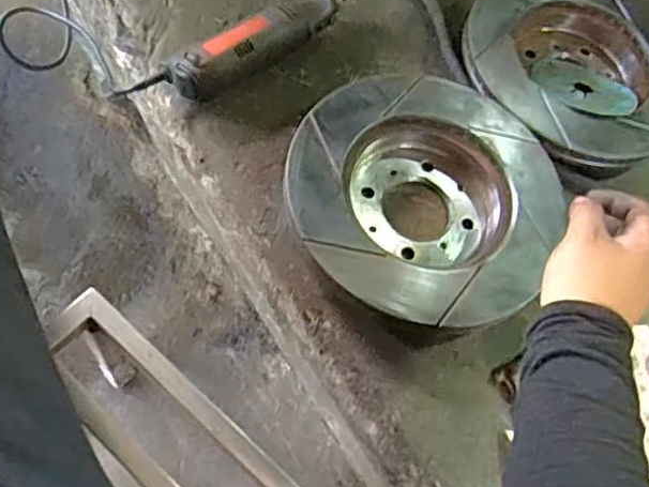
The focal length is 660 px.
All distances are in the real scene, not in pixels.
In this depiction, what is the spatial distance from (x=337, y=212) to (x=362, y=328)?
10.0 centimetres

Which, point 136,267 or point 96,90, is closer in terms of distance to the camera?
point 136,267

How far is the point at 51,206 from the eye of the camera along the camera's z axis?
0.788 meters

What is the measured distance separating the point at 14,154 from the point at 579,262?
0.703 meters

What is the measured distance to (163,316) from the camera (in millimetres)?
775

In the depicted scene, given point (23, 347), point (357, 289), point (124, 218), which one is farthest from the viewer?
point (124, 218)

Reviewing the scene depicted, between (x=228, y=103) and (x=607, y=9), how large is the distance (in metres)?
0.438

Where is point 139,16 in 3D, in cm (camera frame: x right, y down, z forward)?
(-19.3, -23.7, 69.2)

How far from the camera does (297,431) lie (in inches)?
29.37

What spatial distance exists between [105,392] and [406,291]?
37.6 cm

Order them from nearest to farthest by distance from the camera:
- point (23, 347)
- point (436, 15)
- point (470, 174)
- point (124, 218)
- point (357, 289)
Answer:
1. point (23, 347)
2. point (357, 289)
3. point (470, 174)
4. point (436, 15)
5. point (124, 218)

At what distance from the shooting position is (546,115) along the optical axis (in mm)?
662

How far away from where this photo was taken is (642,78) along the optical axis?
0.719 m

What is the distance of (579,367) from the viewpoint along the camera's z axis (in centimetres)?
35.6

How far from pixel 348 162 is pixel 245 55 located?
148 millimetres

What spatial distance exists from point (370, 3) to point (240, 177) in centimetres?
26.2

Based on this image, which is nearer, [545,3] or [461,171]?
[461,171]

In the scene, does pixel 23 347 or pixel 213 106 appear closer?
pixel 23 347

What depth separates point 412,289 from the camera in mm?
543

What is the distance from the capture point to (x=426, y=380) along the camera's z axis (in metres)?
0.561

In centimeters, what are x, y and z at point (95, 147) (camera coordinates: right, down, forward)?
(-29.6, -12.5, 85.7)

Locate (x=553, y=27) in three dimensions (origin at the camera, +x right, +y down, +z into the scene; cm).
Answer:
(25.5, -24.1, 73.7)

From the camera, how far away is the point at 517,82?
2.206 ft
